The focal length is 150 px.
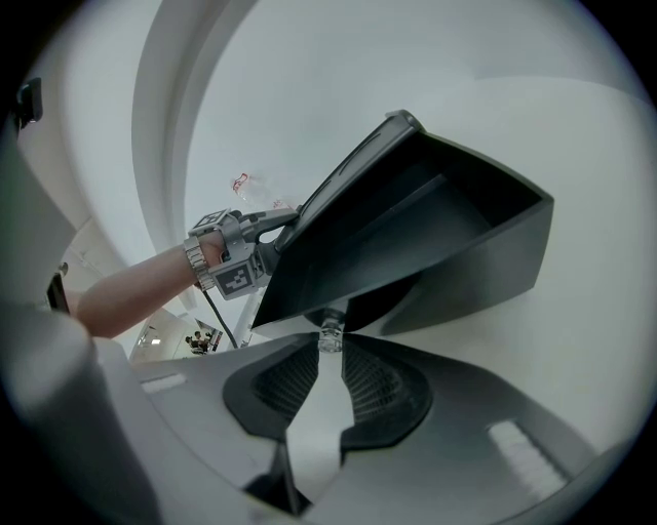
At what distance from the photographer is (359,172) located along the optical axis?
0.447ft

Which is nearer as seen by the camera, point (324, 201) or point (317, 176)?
point (324, 201)

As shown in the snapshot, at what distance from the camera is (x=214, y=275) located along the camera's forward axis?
0.170 m

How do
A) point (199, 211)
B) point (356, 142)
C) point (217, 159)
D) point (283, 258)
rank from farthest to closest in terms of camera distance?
point (199, 211), point (217, 159), point (356, 142), point (283, 258)

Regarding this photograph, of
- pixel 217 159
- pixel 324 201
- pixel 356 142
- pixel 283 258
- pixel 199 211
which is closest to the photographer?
pixel 324 201

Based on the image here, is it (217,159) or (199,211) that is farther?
(199,211)

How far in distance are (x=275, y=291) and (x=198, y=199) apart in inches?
27.21

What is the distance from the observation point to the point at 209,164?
42.6 centimetres

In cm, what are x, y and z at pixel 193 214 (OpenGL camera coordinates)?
(-68.2, 22.2, -61.2)

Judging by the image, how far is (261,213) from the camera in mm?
248

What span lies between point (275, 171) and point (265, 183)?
0.198 feet

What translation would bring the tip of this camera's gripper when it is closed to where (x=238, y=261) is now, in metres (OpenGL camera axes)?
(-0.109, 0.049, -0.073)

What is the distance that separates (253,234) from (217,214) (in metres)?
0.080

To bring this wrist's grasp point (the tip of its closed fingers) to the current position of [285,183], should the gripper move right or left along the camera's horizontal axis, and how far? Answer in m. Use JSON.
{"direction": "left", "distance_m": 0.140}

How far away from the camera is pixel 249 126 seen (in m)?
0.339

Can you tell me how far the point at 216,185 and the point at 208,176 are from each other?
43mm

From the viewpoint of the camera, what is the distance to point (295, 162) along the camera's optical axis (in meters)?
0.421

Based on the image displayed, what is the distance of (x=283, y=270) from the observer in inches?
9.04

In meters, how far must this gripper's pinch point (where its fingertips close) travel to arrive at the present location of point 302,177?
0.476

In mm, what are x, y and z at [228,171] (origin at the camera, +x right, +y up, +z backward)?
(-361, 311, -450)

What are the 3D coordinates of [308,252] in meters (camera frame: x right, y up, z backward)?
(-0.034, 0.010, -0.245)

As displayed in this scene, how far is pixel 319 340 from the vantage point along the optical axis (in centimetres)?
9.9

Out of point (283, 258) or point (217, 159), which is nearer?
point (283, 258)

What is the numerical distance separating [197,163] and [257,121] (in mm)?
306

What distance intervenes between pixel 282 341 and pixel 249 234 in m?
0.200

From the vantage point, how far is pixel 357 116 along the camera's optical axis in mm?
306
